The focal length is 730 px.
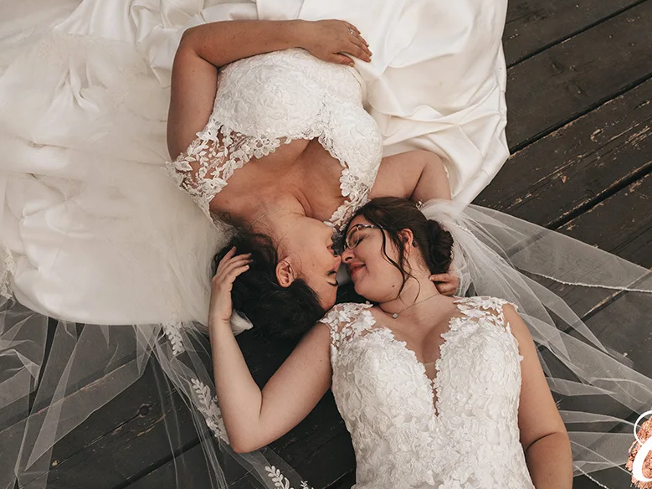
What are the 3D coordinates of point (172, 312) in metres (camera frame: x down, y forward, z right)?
(0.22, 2.33, -0.49)

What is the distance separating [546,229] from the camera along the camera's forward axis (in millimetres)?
2678

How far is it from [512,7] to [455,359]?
189 centimetres

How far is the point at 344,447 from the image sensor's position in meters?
2.39

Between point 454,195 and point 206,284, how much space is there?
3.15ft

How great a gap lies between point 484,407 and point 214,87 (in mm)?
1256

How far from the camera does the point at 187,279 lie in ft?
7.71

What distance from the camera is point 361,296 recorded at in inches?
102

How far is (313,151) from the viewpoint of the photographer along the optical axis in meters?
2.29

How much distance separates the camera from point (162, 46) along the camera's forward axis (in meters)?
2.48

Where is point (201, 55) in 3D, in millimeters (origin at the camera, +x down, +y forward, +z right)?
(-593, 2301, -392)

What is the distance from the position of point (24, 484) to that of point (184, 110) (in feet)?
3.95

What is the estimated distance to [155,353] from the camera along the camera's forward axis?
2377mm

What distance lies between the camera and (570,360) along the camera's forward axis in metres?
2.39

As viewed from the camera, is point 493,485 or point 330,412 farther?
point 330,412

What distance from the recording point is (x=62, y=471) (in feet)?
7.34

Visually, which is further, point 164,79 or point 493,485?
point 164,79

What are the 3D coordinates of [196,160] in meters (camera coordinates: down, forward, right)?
(-0.25, 2.20, -0.39)

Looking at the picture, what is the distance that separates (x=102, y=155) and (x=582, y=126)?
192 centimetres

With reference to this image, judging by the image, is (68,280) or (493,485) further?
(68,280)

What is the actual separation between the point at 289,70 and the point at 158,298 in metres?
0.83
